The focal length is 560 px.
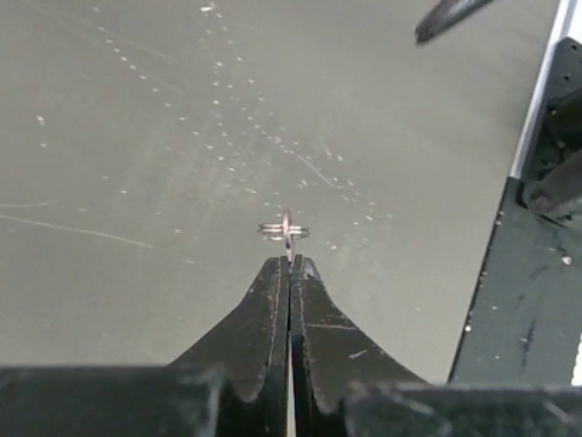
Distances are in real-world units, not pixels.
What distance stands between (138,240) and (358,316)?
0.593 feet

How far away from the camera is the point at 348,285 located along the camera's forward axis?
453 millimetres

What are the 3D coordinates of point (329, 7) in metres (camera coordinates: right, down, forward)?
(0.035, -0.188, 0.496)

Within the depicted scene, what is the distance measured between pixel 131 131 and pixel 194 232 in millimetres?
89

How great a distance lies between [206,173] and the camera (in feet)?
1.412

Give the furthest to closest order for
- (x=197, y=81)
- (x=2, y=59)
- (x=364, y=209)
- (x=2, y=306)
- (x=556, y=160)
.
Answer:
(x=556, y=160), (x=364, y=209), (x=197, y=81), (x=2, y=59), (x=2, y=306)

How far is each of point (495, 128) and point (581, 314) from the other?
18.9 centimetres

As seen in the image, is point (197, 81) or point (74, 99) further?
point (197, 81)

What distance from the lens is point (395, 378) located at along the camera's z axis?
75 millimetres

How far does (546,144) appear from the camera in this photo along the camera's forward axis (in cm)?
53.9

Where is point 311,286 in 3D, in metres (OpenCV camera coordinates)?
(0.004, 0.014, 0.120)

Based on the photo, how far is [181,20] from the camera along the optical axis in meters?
0.446

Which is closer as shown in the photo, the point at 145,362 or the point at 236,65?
the point at 145,362

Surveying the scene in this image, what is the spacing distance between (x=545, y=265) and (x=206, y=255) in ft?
1.026

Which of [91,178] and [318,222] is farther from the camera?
[318,222]

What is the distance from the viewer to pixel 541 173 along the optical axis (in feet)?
1.741

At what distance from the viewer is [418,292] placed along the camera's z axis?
18.60 inches

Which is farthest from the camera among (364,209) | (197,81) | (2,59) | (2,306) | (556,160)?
(556,160)

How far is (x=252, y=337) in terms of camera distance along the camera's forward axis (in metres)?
0.092

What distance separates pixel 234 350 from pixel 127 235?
0.334m

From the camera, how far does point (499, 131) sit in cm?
53.3

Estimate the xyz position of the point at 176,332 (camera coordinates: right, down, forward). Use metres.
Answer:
(-0.082, 0.081, 0.402)

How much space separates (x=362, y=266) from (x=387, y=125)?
0.128m
